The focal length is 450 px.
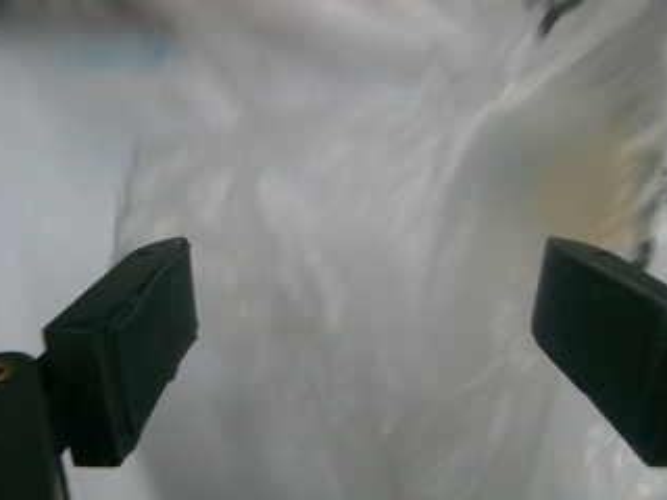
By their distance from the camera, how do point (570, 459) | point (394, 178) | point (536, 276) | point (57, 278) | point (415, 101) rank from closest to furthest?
point (570, 459) → point (57, 278) → point (536, 276) → point (394, 178) → point (415, 101)

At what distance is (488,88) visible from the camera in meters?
0.327

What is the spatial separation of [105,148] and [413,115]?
0.595 ft

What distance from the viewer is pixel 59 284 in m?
0.197

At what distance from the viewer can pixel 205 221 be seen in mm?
208

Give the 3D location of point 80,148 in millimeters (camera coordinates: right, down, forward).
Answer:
(-127, -51, 225)

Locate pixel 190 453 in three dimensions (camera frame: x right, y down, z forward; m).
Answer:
(-0.056, 0.079, 0.176)

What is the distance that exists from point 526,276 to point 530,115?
0.145m

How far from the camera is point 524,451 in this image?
170 mm

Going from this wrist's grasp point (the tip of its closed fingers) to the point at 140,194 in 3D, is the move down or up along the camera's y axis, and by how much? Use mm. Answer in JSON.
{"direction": "up", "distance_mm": 33}

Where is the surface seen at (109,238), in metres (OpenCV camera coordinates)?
(-0.104, -0.005, 0.209)

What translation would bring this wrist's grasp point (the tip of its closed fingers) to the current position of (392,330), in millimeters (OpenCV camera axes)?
(17, 27, 79)

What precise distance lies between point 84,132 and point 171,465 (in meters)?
0.169

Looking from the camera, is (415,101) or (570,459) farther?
(415,101)

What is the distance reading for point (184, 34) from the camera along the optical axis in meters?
0.300

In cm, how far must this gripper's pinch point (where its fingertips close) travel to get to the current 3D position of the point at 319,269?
9.2

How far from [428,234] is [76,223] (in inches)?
6.62

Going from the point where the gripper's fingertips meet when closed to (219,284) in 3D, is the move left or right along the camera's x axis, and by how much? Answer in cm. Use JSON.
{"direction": "left", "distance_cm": 5.5}

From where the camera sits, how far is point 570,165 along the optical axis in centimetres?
28.7

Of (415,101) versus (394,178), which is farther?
(415,101)

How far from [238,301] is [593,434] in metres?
0.151

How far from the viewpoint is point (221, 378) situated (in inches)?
6.94

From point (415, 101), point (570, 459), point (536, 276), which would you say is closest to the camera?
point (570, 459)

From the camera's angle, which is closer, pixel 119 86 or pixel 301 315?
pixel 301 315

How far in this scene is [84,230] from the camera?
208 millimetres

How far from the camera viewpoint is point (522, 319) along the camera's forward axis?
0.205 m

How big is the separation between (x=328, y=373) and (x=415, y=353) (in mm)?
38
